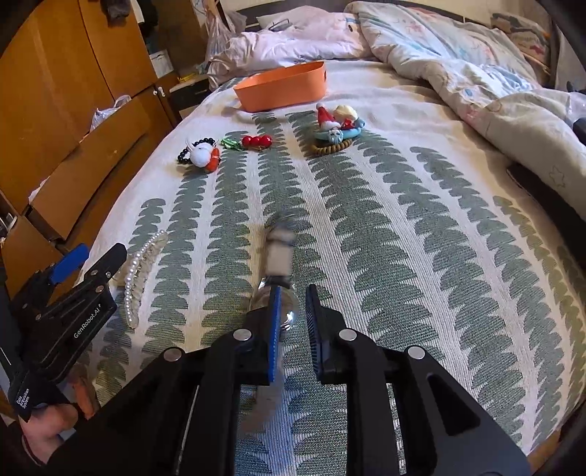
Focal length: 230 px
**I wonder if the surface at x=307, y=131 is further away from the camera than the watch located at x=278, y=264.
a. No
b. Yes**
b

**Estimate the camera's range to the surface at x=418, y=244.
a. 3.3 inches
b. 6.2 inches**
b

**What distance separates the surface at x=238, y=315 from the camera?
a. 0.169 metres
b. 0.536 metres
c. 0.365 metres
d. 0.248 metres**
a

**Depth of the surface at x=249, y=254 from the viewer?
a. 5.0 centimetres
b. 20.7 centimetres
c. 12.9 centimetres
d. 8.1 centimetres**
b

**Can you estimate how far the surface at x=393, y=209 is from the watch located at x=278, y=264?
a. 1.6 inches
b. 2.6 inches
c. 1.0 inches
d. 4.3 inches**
d

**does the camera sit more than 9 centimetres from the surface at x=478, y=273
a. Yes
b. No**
a

